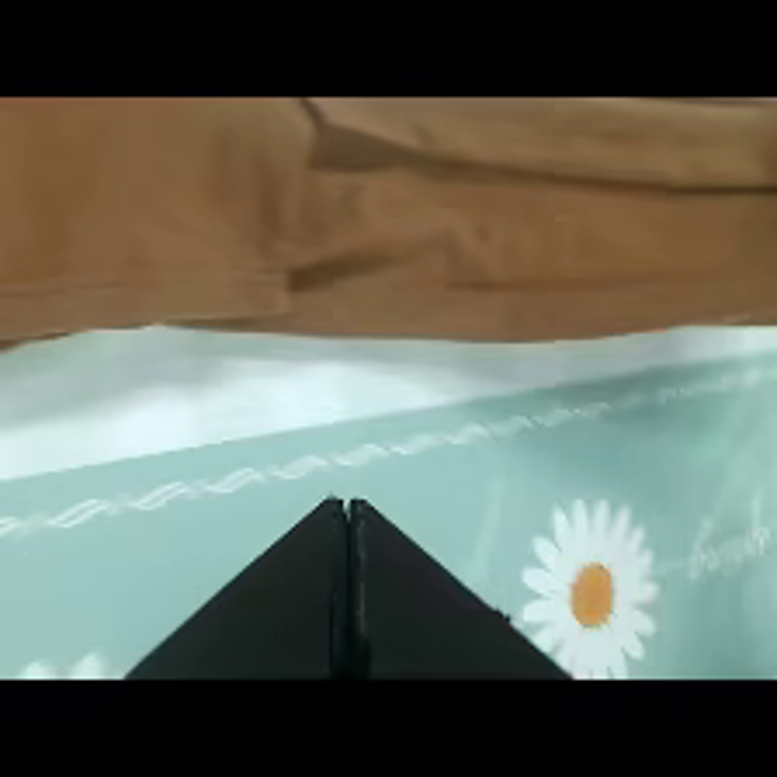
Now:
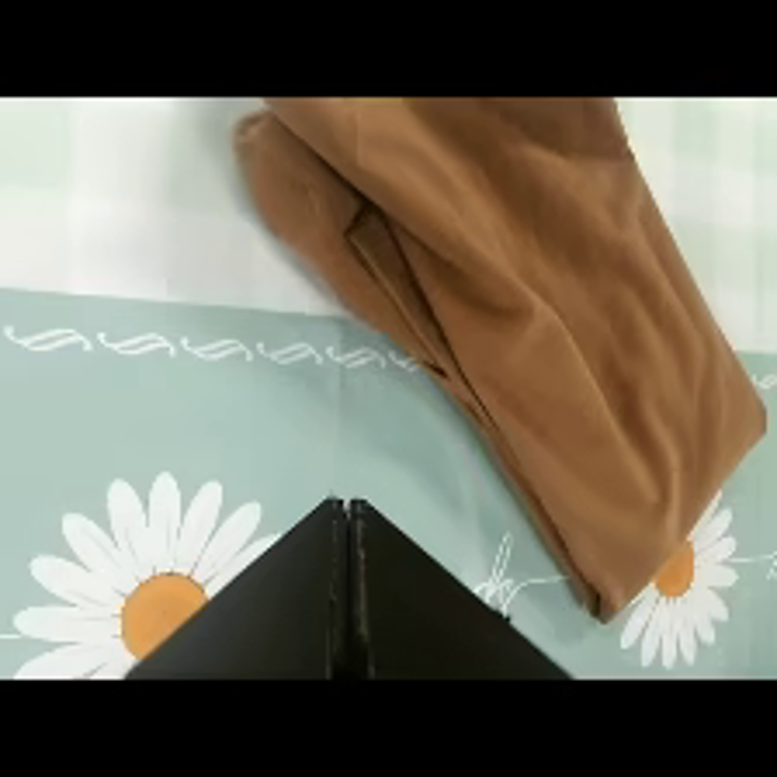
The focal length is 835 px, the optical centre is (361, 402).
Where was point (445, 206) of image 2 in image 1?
moved
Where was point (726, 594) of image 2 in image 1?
[649, 608]
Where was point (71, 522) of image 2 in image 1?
out of view
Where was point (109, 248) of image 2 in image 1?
out of view
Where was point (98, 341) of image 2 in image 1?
out of view
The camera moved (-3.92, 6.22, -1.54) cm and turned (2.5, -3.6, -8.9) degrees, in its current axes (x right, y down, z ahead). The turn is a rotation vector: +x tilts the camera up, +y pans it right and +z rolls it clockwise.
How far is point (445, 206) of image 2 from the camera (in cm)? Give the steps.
In image 1: it moved, so can't triangulate
Depth ≈ 36.1 cm
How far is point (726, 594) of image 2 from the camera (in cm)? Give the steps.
In image 1: (649, 608)
Lens distortion: small
With the camera's turn undone = (649, 608) rotated by (-2.5, 3.6, 8.9) degrees = (673, 700)
Parallax in y = 700 - 594 = 106 px
Pixels from centre = 700 - 402 = 298 px
Depth = (focal length * move down - pixels from centre * move ahead) / parallax = (835 * 6.22 - 298 * (-1.54)) / 106 = (5193.7 - (-458.92)) / 106 = 5652.62 / 106 = 53.3 cm
